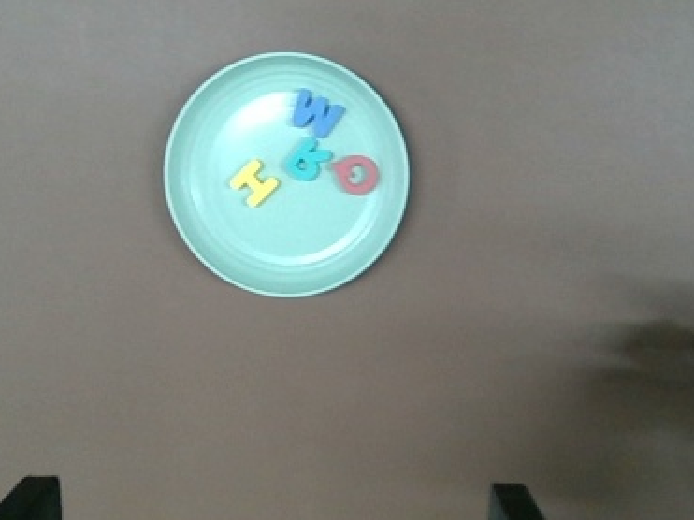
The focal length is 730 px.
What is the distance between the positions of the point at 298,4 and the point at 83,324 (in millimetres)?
336

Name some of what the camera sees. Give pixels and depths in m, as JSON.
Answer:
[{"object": "mint green plate", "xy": [281, 245], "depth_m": 0.619}]

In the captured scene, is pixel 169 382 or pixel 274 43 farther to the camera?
pixel 169 382

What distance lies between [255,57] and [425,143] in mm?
156

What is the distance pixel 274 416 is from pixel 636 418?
0.32m

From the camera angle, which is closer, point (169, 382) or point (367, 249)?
point (367, 249)

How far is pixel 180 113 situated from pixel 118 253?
13.5 cm

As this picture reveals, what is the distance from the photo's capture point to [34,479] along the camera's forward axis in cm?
14.3

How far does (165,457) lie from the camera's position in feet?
2.19

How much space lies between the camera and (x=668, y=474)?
660mm

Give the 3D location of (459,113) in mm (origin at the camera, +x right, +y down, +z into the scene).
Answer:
(92, -122, 602)

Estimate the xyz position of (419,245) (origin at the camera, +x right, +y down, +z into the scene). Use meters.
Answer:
(0.062, -0.012, 0.624)

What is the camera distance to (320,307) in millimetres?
636

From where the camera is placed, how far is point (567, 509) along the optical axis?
0.67 m

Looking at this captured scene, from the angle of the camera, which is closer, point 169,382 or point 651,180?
point 651,180

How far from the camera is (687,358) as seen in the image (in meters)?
0.64

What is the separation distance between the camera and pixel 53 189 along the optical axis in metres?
0.62

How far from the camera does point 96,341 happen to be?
0.65 m
